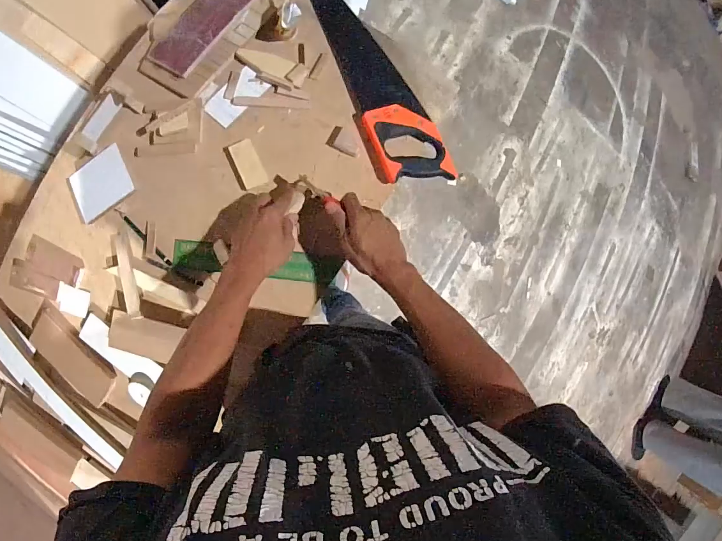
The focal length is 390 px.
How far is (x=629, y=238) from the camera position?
68.29 inches

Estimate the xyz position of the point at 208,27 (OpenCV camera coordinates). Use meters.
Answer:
(-0.235, -0.414, 0.531)

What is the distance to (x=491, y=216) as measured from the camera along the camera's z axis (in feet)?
5.12

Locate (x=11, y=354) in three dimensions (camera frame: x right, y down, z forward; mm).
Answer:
(-628, 149, 492)

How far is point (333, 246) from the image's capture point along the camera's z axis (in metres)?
0.55

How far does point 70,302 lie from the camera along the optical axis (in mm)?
531

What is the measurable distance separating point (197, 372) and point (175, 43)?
0.53 meters

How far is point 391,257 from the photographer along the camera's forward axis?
51.5 centimetres

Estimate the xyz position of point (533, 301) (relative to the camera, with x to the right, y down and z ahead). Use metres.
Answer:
(0.773, 0.126, 1.632)

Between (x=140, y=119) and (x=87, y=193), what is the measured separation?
0.15 m

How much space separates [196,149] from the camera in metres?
0.56

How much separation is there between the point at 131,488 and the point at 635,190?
2435mm

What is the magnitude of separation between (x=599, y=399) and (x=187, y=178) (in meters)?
2.18

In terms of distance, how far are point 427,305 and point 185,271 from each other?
37.0 centimetres

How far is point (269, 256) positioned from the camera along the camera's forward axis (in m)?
0.49

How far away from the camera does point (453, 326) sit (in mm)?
456

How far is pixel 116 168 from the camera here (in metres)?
0.50
